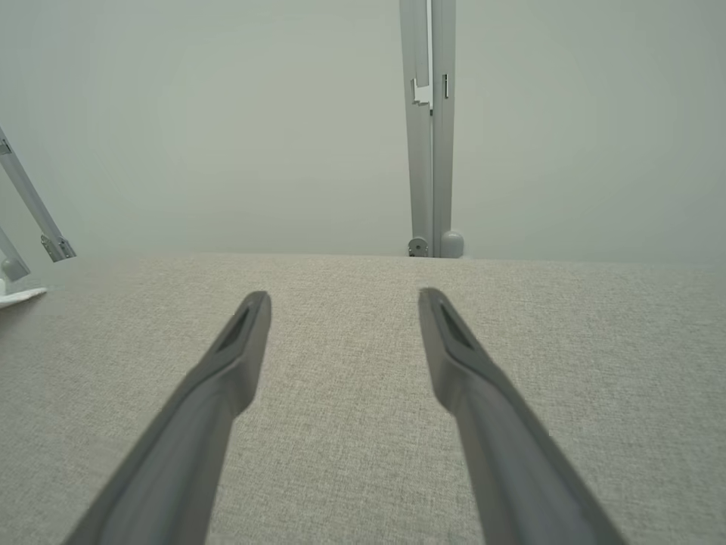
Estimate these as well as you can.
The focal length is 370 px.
The depth gap between the spot at [283, 444] and the farther spot at [40, 113] is 52.4 centimeters.
The depth of the spot at [147, 242] is 88.1 centimeters.
The segment joining the spot at [276, 267] and the spot at [40, 113] has a length of 78.0 centimeters.
The depth of the spot at [482, 471] is 6.9 centimeters.
